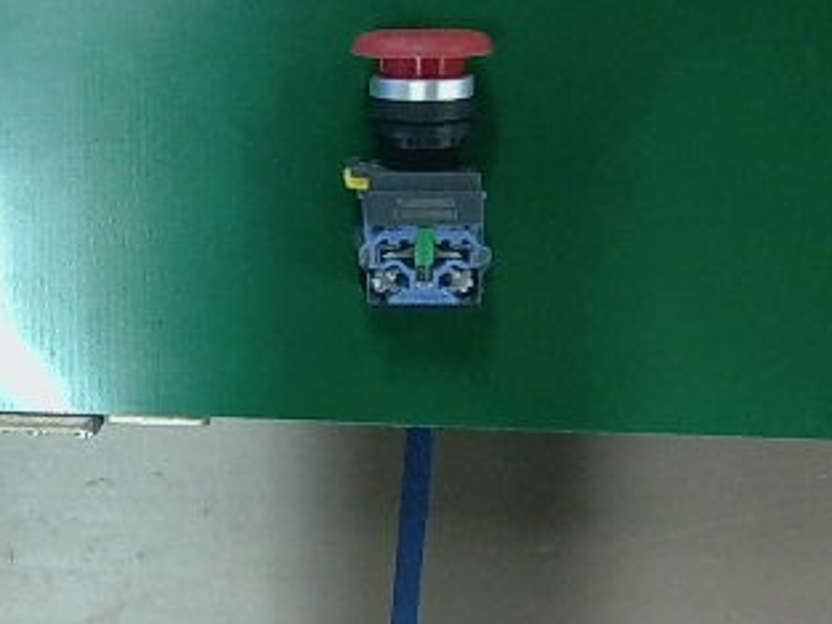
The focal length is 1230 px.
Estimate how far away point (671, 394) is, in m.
0.378
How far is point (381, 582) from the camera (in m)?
0.465
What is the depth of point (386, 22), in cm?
36.0
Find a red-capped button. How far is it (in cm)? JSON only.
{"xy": [408, 51], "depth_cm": 35.3}
